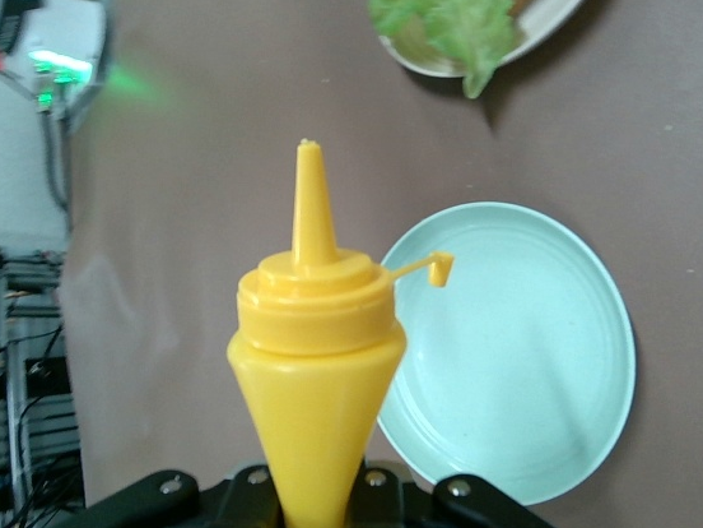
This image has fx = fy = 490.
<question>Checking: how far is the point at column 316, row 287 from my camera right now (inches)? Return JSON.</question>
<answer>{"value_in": 4}</answer>
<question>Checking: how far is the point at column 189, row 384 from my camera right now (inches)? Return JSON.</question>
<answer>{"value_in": 23}</answer>
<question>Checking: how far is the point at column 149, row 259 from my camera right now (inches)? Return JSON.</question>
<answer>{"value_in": 27}</answer>
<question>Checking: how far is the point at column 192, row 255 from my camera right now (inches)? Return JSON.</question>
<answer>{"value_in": 24}</answer>
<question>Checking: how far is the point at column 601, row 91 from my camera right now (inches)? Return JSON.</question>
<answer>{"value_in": 12}</answer>
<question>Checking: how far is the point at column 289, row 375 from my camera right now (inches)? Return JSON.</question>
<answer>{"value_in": 4}</answer>
